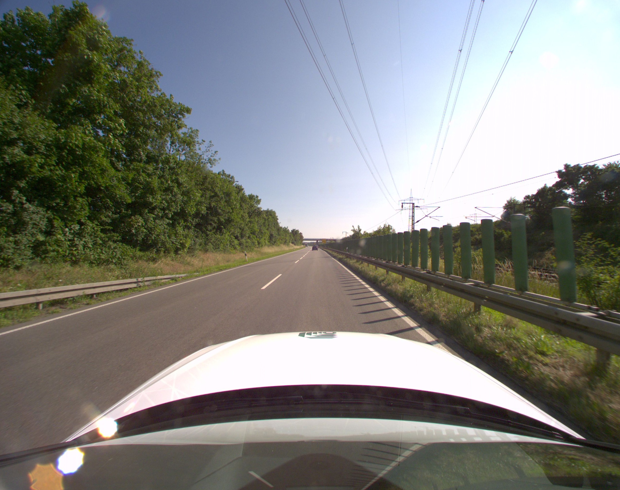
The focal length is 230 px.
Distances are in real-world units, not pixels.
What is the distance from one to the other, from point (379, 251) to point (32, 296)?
38.5ft

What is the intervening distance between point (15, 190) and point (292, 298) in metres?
10.1

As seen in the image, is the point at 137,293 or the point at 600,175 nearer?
the point at 137,293

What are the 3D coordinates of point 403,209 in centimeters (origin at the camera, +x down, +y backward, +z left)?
(-438, -2997, -1149)

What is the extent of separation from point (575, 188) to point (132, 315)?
164ft

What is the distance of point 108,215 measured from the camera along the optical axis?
1195 centimetres

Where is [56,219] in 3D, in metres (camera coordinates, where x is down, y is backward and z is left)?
(-0.93, -9.20, 10.22)

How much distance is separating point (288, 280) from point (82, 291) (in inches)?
258

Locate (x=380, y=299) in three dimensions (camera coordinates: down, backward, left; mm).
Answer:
(1497, -6331, -1803)

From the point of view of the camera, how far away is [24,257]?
8.01 meters

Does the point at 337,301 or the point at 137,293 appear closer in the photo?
the point at 337,301

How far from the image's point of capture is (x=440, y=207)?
2984 centimetres

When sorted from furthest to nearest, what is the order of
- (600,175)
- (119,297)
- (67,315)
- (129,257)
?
(600,175)
(129,257)
(119,297)
(67,315)

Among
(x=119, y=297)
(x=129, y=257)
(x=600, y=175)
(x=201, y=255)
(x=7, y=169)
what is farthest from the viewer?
(x=600, y=175)

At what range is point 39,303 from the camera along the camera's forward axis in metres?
5.72

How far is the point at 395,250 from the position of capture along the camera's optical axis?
9606 mm

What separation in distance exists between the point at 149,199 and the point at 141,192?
2100 millimetres

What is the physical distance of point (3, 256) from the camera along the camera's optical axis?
7.46 meters

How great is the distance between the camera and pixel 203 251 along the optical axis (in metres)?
20.4

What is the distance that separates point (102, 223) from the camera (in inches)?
466

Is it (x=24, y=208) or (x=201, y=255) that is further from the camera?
(x=201, y=255)

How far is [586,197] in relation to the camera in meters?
31.0

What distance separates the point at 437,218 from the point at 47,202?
33445mm
